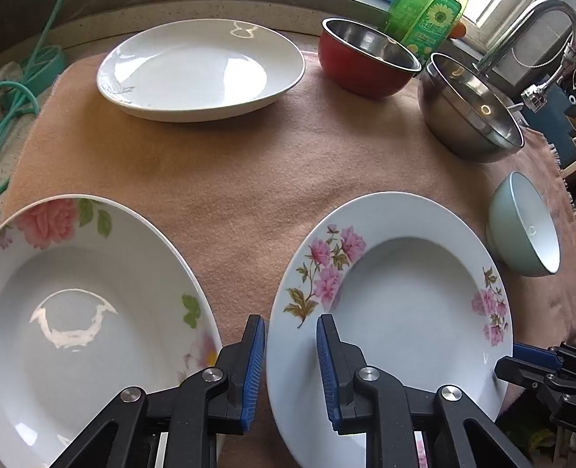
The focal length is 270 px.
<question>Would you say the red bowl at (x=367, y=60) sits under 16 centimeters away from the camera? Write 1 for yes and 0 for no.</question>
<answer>0</answer>
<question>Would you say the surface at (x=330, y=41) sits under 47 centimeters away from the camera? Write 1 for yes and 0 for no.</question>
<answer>1</answer>
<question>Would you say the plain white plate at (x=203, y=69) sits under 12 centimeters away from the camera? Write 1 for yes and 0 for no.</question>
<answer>0</answer>
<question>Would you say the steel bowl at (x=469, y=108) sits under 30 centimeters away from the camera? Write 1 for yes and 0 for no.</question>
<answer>1</answer>
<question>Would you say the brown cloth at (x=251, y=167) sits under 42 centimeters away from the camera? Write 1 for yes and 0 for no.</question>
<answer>1</answer>
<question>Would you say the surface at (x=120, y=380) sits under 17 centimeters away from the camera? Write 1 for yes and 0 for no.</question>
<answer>1</answer>
